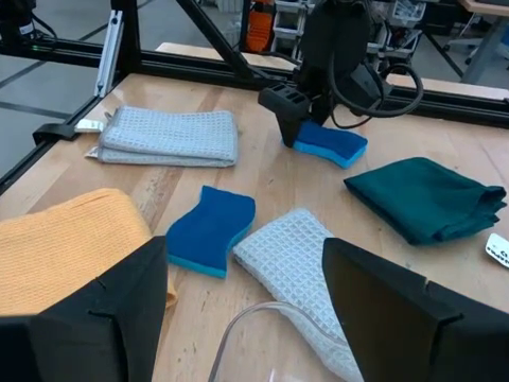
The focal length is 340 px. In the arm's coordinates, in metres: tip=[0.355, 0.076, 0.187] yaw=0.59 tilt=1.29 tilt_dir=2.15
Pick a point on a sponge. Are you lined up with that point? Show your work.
Sponge: pixel (334, 145)
Spot straight below the gripper: below the image
Offset right in the image ~ 0.151 m
Offset up in the image ~ 0.331 m
Image right, in the arm's axes = (cos(yaw), sin(yaw)) = (cos(0.59), sin(0.59)) = (0.831, 0.556)
Image up, in the arm's axes = (-sin(yaw), cos(yaw)) = (-0.556, 0.831)
Move = offset right * image right + offset up * image up = 0.151 * (0.831, 0.556) + 0.331 * (-0.556, 0.831) = (-0.059, 0.359) m
Target = tip + move = (0.355, 0.076) + (-0.059, 0.359) = (0.296, 0.435) m
Length of the move = sqrt((-0.059)**2 + 0.359**2) = 0.364 m
Lined up (within 0.02 m)? 0.364 >= 0.02, so no
